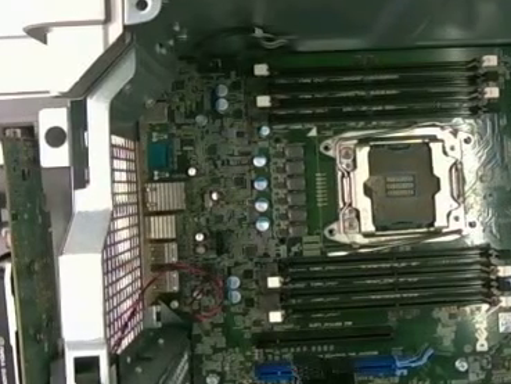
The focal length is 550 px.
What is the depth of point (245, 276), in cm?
35.5
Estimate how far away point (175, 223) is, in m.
0.330
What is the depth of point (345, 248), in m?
0.358
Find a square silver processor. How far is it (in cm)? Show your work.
Pixel: (399, 179)
Edge pixels: (394, 131), (404, 237)
Apparent size = sqrt((404 - 394)^2 + (237 - 131)^2) = 106 px
Physical size: about 7.0 cm
Distance = focal length * physical size / apparent size = 550 * 7.0 / 106 = 36.3 cm
